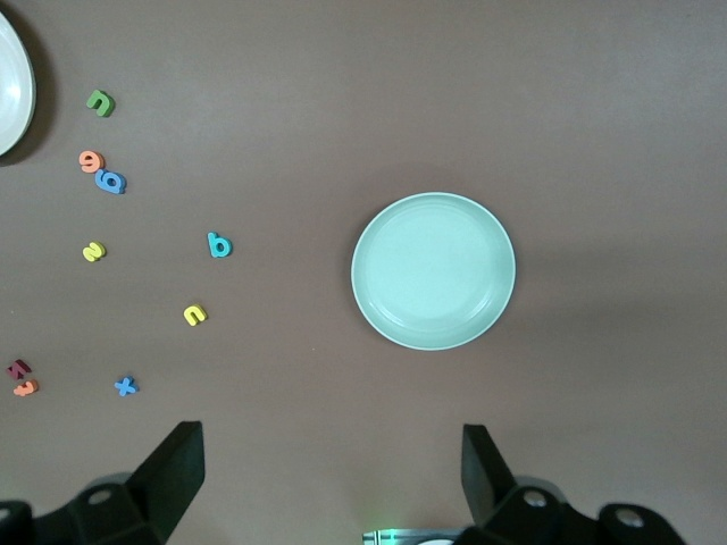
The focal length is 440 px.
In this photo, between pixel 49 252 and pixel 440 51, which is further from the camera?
pixel 49 252

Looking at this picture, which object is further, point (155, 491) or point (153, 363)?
point (153, 363)

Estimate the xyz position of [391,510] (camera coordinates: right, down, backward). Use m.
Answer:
(0.037, 0.352, -0.651)

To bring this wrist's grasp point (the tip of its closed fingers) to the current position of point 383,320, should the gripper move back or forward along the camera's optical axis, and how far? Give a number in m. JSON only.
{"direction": "forward", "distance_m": 0.399}

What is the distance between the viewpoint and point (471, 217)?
0.529 meters

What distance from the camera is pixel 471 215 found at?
528 mm

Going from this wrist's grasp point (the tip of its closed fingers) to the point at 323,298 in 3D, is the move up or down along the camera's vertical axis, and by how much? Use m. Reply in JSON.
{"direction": "up", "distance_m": 0.029}

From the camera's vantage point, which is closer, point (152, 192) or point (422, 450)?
point (152, 192)

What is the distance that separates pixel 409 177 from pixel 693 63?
33.9 cm

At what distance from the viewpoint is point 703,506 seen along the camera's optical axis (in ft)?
2.058

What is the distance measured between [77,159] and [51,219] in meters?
0.089

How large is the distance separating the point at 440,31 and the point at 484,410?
0.481 meters

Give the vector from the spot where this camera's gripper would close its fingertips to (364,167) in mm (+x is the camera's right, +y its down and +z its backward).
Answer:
(8, -189, -367)

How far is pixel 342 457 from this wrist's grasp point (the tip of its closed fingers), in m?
0.511

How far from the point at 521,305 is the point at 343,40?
15.25 inches

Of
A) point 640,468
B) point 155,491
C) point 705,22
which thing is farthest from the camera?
point 640,468

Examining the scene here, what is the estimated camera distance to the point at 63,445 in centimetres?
64.6

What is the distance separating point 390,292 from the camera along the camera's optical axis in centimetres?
56.1

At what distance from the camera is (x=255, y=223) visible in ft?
1.814

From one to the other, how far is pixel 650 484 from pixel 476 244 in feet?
1.441

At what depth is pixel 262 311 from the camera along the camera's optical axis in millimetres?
582

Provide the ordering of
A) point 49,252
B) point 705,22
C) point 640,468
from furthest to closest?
point 640,468, point 49,252, point 705,22

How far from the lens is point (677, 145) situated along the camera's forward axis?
0.510 m

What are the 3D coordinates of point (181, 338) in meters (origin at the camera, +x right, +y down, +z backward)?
(-0.252, 0.088, -0.596)

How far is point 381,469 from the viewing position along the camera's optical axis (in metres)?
0.634

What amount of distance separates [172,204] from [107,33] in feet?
0.674

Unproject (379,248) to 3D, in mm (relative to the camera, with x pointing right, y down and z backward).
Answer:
(17, -33, -546)
